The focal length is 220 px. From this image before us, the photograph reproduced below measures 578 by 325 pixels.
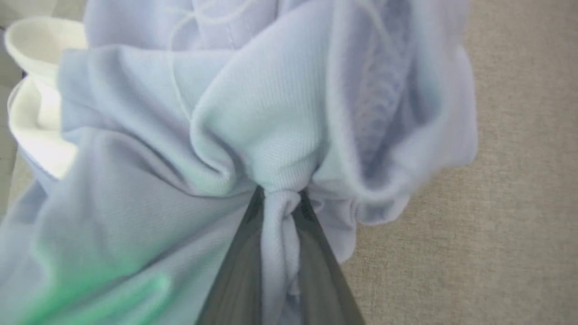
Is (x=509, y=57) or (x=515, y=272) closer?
(x=515, y=272)

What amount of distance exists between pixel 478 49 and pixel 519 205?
10.3 centimetres

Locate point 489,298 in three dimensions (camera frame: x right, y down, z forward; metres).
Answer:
(0.111, 0.078, 0.115)

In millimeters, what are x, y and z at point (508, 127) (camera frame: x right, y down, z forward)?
(140, -19, 135)

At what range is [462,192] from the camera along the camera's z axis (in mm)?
127

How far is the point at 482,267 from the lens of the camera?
118mm

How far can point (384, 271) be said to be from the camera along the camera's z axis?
4.48 inches

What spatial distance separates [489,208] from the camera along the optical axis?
124 mm

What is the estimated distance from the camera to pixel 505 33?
146 millimetres

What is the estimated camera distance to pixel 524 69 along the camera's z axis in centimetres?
14.3

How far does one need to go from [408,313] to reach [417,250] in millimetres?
33

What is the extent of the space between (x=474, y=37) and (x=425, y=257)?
5.82 inches

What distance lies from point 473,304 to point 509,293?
22 millimetres

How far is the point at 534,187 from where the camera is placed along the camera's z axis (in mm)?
126

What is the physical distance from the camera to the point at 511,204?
124 mm

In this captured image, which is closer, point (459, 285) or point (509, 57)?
point (459, 285)
